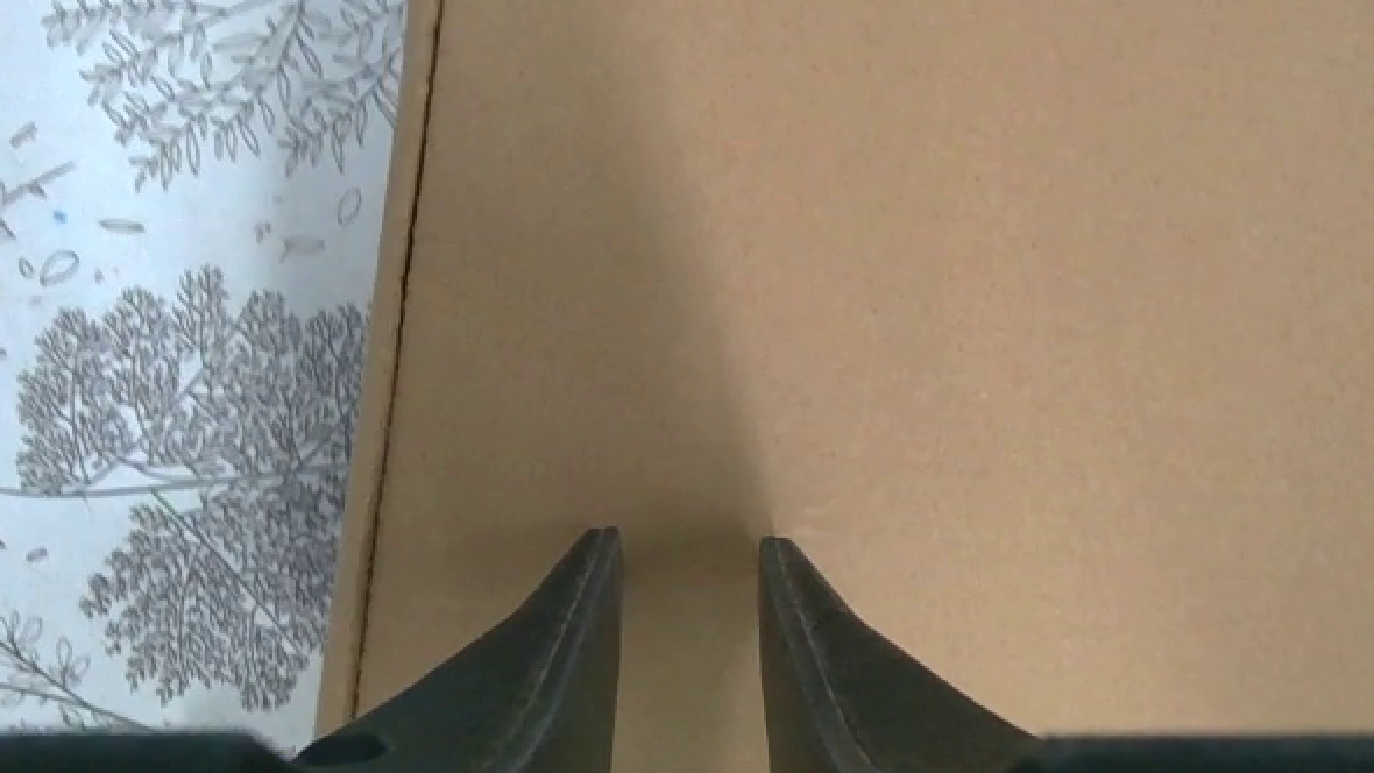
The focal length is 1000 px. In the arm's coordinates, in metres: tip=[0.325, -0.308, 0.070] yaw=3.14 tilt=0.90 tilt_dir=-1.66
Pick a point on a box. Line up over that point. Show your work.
Box: pixel (1044, 231)
Spot straight below the gripper: (685, 544)
Offset right in the image ≈ 0.060 m
Offset up in the image ≈ 0.053 m
Image right, in the arm's axes = (cos(yaw), sin(yaw)) = (cos(3.14), sin(3.14)) = (-1.000, 0.002)
Image up, in the arm's axes = (-sin(yaw), cos(yaw)) = (-0.002, -1.000)
Move = offset right × image right + offset up × image up = 0.060 × (-1.000, 0.002) + 0.053 × (-0.002, -1.000) = (-0.060, -0.053) m
Goal = tip + move = (0.325, -0.308) + (-0.060, -0.053) = (0.265, -0.361) m
Length of the move = √((-0.060)² + (-0.053)²) = 0.080 m
Already lined up (within 0.02 m)? 0.080 ≥ 0.02, so no
